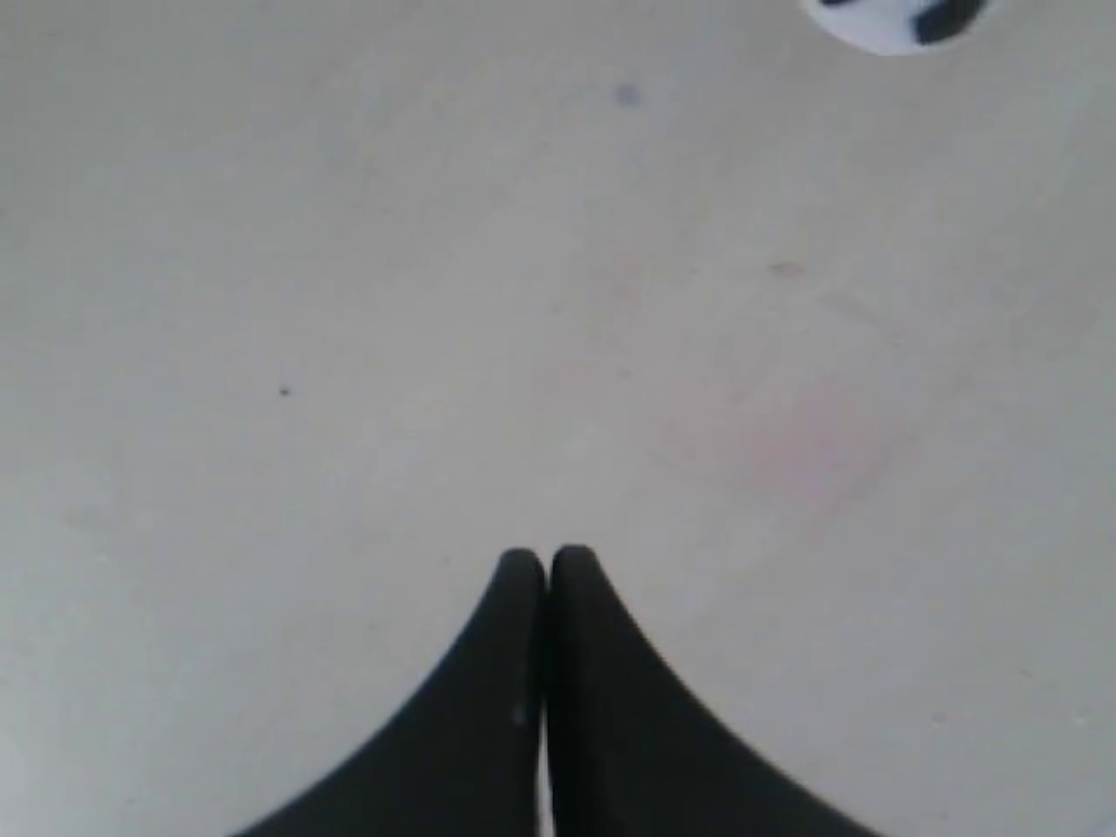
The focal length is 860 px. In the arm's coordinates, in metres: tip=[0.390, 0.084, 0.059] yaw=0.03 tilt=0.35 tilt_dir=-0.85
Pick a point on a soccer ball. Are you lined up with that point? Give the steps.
Soccer ball: pixel (884, 27)
Where the gripper would land: (476, 346)
Gap right in the image ≈ 0.057 m
Gap up in the image ≈ 0.065 m
Image right, in the arm's axes = (cos(yaw), sin(yaw)) = (cos(0.03), sin(0.03)) = (1.000, 0.030)
Image up, in the arm's axes = (-sin(yaw), cos(yaw)) = (-0.030, 1.000)
Move = gap right × image right + gap up × image up = 0.057 × (1.000, 0.030) + 0.065 × (-0.030, 1.000) = (0.055, 0.067) m
Goal = tip + move = (0.390, 0.084) + (0.055, 0.067) = (0.445, 0.151) m
Distance to move = √(0.055² + 0.067²) = 0.087 m
Lined up (within 0.02 m)? 0.087 ≥ 0.02, so no
